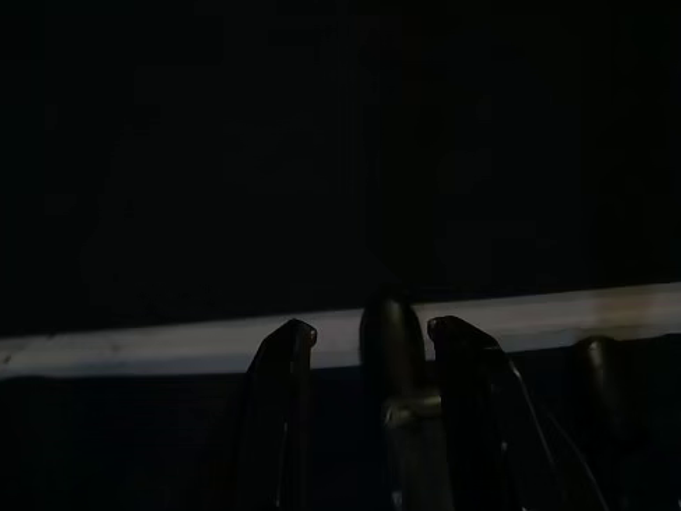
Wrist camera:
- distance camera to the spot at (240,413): 7.7 cm
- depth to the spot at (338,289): 64.6 cm
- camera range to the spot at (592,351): 63.6 cm
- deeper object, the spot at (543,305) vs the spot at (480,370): the spot at (543,305)
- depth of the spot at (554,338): 64.9 cm
